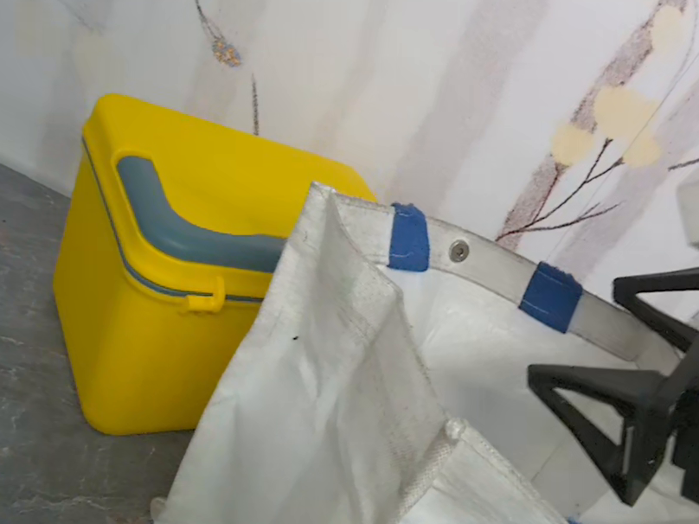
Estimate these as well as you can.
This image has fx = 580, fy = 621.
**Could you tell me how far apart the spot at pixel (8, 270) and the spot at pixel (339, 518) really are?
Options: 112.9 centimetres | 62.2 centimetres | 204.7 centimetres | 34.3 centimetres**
34.3 centimetres

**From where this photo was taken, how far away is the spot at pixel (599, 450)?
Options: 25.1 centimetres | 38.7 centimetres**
25.1 centimetres

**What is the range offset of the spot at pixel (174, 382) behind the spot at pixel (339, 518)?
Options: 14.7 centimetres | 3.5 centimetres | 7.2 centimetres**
14.7 centimetres

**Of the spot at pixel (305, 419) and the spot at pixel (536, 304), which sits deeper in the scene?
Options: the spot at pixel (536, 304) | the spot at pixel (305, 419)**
the spot at pixel (536, 304)

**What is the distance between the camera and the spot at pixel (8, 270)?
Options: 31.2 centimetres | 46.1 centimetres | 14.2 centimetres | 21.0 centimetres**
46.1 centimetres

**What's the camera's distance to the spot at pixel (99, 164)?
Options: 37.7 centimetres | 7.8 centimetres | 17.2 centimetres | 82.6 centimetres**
37.7 centimetres

